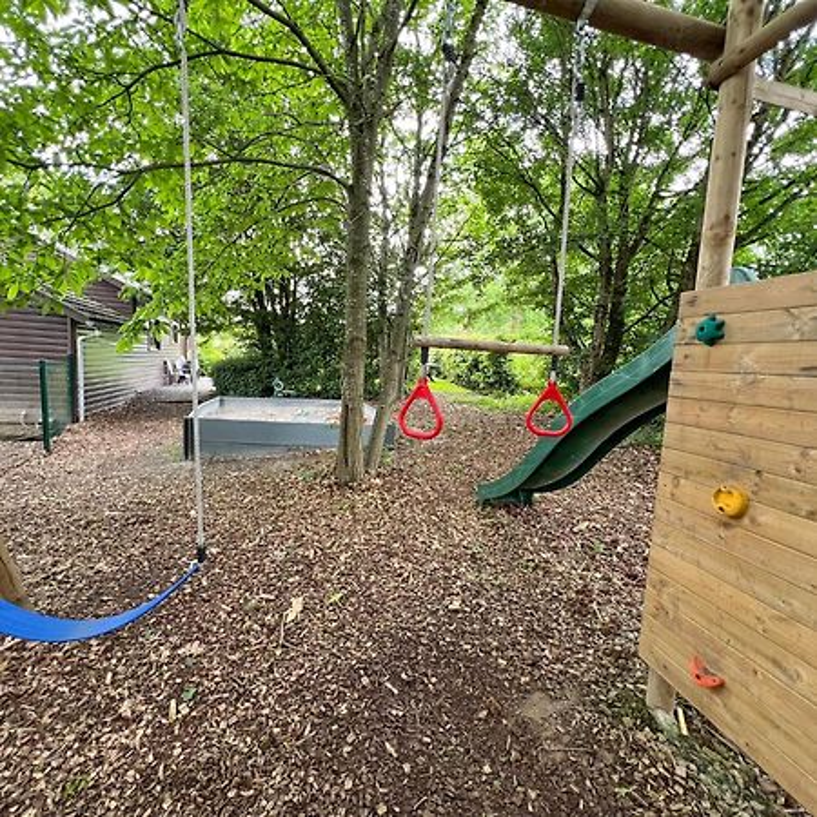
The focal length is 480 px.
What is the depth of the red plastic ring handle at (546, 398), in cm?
231.6
